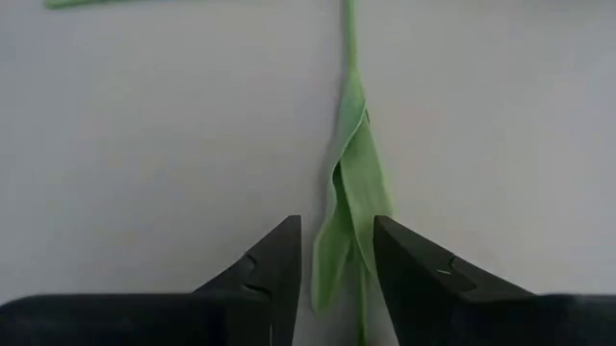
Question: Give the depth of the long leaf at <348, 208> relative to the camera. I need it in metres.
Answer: 0.126 m.

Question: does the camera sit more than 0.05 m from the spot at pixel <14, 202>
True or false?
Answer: True.

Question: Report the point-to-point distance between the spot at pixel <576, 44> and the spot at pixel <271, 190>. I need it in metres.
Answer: 0.167 m.

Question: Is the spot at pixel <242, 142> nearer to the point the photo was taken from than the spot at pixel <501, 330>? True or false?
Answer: False.

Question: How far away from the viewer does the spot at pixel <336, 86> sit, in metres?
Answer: 0.140 m.

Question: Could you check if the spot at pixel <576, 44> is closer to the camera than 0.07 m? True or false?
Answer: False.

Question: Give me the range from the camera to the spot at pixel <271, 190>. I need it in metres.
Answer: 0.127 m.

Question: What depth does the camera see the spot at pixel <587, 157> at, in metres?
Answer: 0.140 m.

